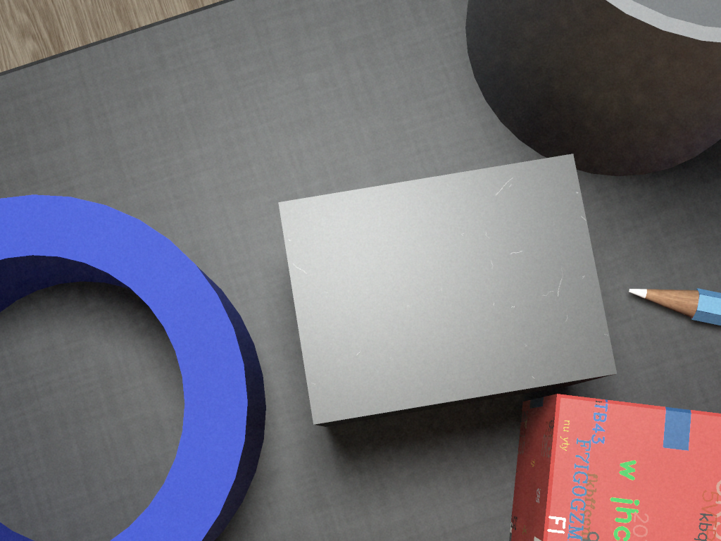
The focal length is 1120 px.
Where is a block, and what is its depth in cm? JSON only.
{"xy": [446, 291], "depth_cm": 26.1}
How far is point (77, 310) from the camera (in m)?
0.327
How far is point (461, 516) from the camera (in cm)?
31.7
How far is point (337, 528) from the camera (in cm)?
31.7
